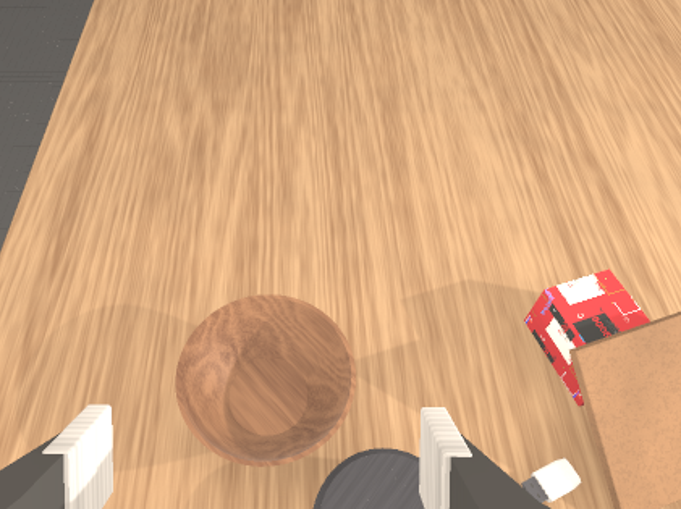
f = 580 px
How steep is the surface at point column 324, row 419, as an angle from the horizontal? 56 degrees
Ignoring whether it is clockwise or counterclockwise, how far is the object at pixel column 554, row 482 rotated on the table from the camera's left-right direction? 26 degrees
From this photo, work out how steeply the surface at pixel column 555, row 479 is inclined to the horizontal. 0 degrees
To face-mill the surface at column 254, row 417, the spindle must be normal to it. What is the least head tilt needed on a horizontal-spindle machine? 90 degrees
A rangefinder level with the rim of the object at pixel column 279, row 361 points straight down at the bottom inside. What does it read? 38 mm
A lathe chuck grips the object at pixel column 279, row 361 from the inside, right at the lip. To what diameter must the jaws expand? 103 mm
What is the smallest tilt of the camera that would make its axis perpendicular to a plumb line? 55 degrees
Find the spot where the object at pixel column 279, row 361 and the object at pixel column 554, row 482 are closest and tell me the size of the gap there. 117 mm
